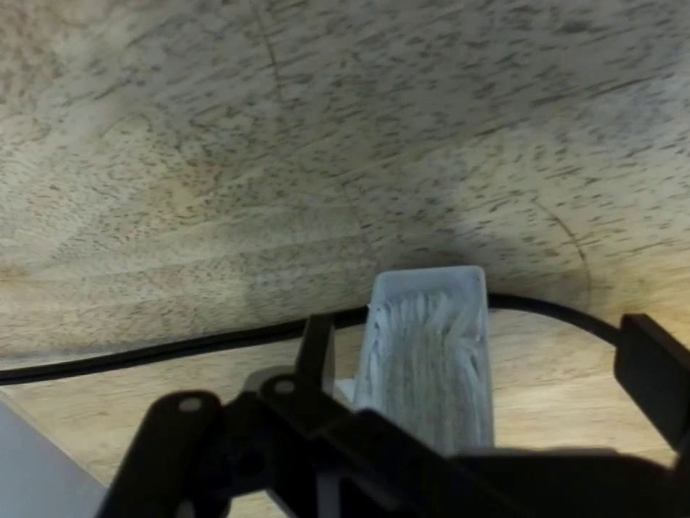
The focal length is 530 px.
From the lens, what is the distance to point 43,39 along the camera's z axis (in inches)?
6.87

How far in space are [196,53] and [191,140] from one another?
1.21 inches

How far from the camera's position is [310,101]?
0.568 feet

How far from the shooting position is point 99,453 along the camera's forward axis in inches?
12.68

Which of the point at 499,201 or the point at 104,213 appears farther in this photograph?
the point at 104,213

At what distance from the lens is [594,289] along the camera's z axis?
0.661 feet

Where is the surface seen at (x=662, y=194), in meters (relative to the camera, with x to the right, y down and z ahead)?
(0.109, -0.022, 0.175)

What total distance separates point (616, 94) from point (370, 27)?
0.255 ft

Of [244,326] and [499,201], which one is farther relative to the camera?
[244,326]

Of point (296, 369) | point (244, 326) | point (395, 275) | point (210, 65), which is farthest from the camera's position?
point (244, 326)

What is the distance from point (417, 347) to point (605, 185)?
0.09 m

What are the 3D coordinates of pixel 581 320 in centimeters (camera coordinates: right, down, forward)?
(9.7, 2.5, 21.0)

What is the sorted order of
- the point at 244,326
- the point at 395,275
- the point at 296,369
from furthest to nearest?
the point at 244,326 > the point at 395,275 > the point at 296,369

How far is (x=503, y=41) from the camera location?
0.15 m

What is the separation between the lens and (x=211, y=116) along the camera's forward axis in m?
0.18

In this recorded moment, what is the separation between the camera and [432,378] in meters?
0.16

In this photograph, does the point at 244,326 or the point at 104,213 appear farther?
the point at 244,326

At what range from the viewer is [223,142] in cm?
18.7

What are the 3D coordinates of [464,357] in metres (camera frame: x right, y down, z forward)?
(0.038, 0.031, 0.164)

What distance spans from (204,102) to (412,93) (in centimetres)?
6.9

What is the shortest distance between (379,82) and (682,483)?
0.13 meters

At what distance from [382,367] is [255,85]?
9.9cm

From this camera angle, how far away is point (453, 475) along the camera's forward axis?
0.259 feet
